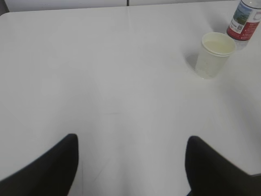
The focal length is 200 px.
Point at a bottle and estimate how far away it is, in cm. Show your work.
Location: (246, 20)
Endpoints: (233, 15), (257, 26)
Apparent size = sqrt((257 - 233)^2 + (26 - 15)^2) = 26 px
Real size: about 5.8 cm
Depth = focal length * real size / apparent size = 200 * 5.8 / 26 = 44.6 cm
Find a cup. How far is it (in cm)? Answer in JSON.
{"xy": [215, 54], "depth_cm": 40.2}
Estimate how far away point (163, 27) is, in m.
0.60
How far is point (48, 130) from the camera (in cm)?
36.9
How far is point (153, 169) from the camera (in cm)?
32.9
